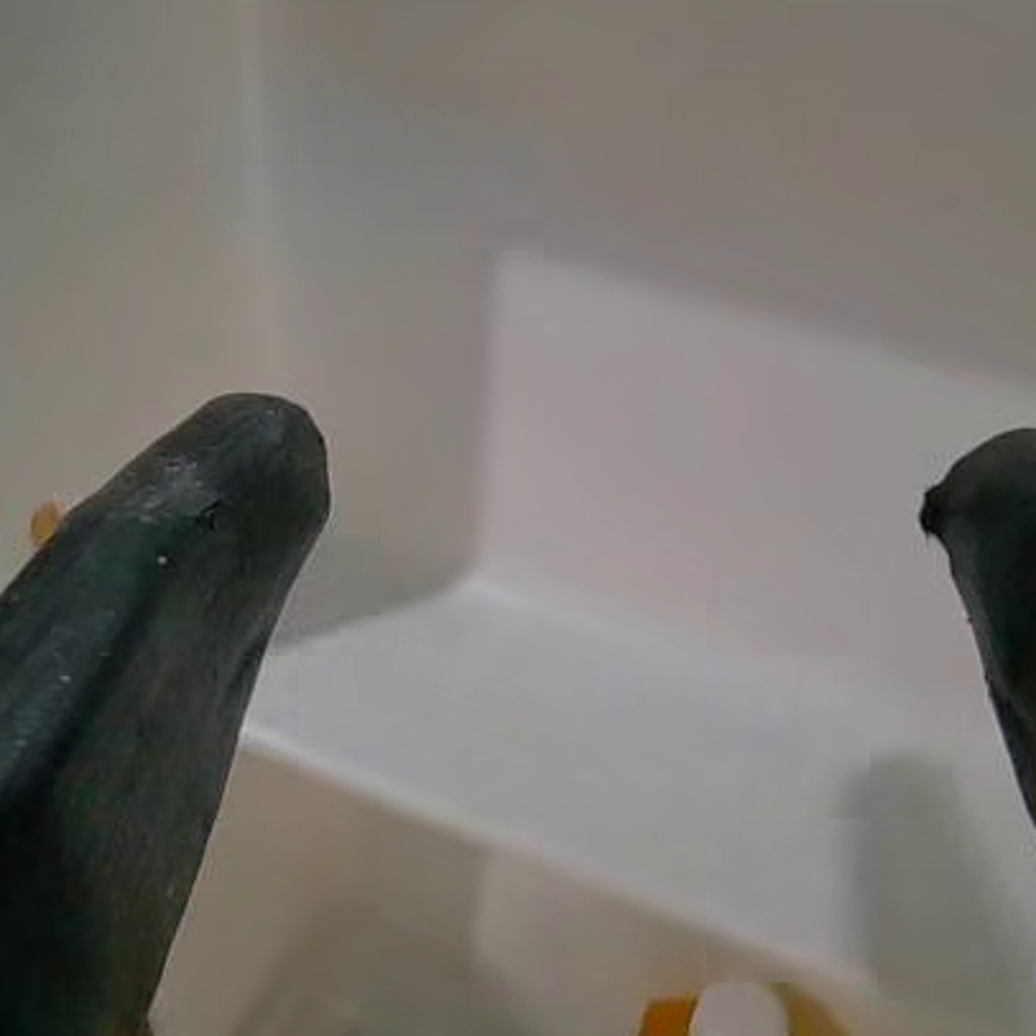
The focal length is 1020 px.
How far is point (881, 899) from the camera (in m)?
0.207
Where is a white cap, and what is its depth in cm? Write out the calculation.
Pixel: (738, 1024)
Edge pixels: (690, 1023), (787, 1023)
Apparent size = 787 − 690 = 97 px
Actual size ≈ 3.1 cm
Distance from the camera = focal length × actual size / apparent size = 1020 × 3.1 / 97 = 32.6 cm
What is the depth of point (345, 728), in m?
0.235
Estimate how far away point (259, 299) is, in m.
0.243
